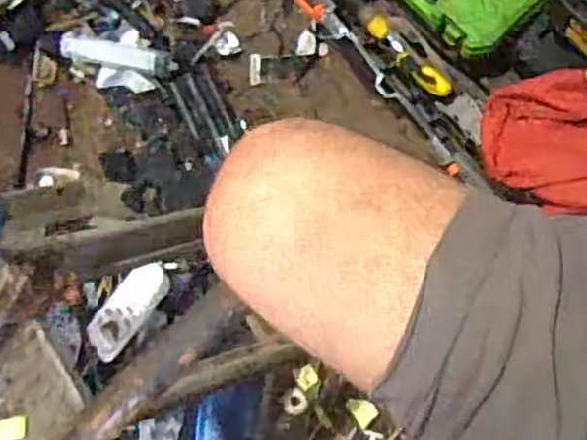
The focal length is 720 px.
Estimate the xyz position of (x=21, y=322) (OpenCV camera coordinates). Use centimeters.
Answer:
(-20.0, 7.6, 60.8)

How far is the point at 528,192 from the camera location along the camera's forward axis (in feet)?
1.989

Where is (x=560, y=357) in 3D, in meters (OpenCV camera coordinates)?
(0.137, 0.070, 0.349)

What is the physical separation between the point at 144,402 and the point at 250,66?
0.488 m

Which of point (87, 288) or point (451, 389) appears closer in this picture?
point (451, 389)

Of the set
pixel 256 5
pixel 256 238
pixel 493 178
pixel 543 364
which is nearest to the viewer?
pixel 543 364

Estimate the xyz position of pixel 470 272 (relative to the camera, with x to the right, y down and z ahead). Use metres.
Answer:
(0.093, 0.027, 0.361)

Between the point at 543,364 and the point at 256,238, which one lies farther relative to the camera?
the point at 256,238

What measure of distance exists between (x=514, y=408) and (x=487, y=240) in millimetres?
88

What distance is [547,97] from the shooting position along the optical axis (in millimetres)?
640

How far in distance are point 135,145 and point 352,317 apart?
665 millimetres

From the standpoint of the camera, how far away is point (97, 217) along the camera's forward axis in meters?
0.984

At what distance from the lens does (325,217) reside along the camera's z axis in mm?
375

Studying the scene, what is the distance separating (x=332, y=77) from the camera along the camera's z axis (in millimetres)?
890

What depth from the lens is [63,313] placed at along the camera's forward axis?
95.1cm

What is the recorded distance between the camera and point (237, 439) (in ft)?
2.971

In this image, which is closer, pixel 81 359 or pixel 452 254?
pixel 452 254

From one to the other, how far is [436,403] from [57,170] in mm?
751

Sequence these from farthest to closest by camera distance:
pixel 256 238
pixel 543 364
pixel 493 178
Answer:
pixel 493 178, pixel 256 238, pixel 543 364

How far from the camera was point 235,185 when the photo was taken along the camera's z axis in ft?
1.313

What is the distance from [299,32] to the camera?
2.904ft

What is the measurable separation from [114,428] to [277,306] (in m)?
0.219

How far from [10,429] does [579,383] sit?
43.9 centimetres
